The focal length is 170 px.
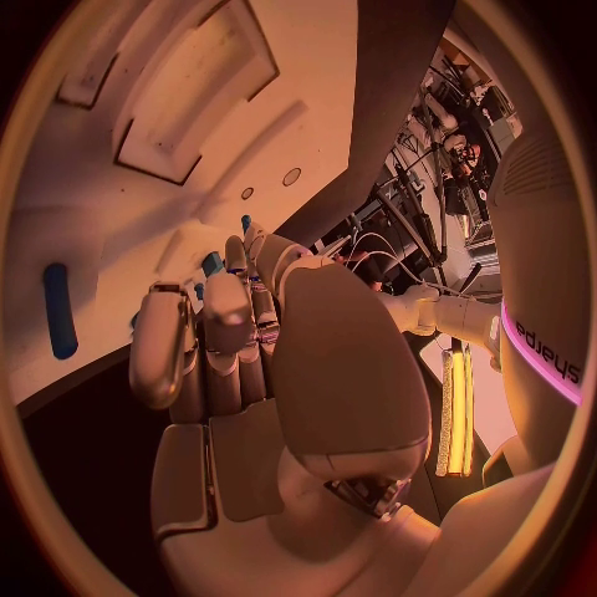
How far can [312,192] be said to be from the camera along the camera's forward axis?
9.14 inches

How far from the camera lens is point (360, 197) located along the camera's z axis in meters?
0.449

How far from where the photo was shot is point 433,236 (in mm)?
537

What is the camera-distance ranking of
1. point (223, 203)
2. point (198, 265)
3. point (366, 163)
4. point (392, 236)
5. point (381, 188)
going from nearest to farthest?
point (223, 203), point (198, 265), point (366, 163), point (381, 188), point (392, 236)

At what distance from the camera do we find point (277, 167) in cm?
13.2

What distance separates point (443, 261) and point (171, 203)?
2.754 feet

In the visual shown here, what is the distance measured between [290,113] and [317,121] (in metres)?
0.035

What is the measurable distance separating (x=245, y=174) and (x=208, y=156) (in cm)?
3.6

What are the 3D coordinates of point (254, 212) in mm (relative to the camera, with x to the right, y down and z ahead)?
(-44, -76, 174)

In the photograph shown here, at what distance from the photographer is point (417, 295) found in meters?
0.403

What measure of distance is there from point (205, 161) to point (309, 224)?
0.314m

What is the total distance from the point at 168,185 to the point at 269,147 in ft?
0.242

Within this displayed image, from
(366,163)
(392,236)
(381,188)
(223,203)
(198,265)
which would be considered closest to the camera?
(223,203)

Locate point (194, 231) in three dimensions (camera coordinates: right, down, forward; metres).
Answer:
(-0.091, -0.048, 0.134)

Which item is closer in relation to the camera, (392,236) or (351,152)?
(351,152)

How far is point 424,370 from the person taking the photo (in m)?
1.720

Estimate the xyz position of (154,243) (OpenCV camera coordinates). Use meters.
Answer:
(-0.114, -0.036, 0.107)

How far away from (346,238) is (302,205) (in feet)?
4.159

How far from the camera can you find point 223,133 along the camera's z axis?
77 mm

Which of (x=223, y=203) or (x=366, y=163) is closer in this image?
(x=223, y=203)

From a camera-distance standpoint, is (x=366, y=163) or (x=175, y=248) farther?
(x=366, y=163)

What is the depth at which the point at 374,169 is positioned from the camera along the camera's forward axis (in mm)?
313

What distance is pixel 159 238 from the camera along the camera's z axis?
0.353 ft
